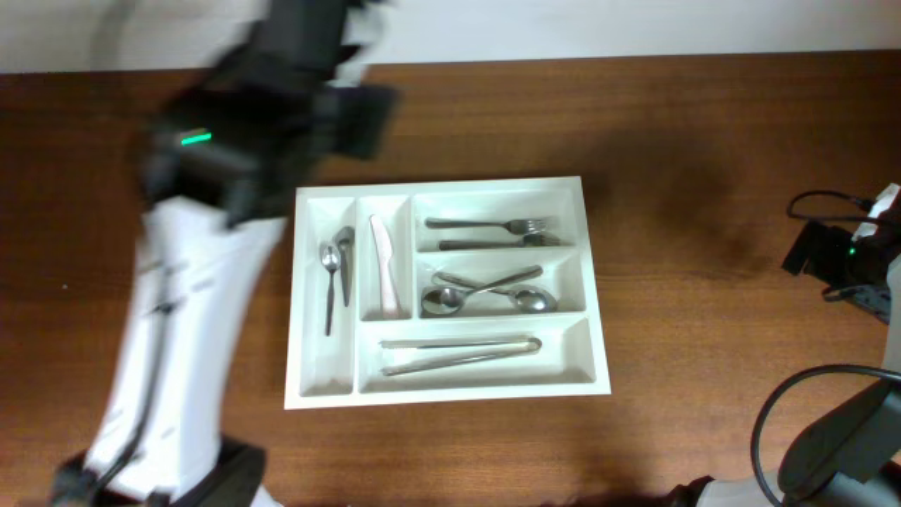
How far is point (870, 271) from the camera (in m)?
0.657
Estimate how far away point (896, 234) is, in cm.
57.8
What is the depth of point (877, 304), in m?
0.719
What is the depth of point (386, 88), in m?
0.555
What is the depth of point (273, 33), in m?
0.390
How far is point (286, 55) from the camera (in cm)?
39.3
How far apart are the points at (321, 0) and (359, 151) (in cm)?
18.6
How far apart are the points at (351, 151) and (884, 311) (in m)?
0.613
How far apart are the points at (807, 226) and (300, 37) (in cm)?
64.8
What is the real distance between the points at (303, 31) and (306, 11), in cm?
1.2
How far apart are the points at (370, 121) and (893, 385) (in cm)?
43.8
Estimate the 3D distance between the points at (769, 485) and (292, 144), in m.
0.495
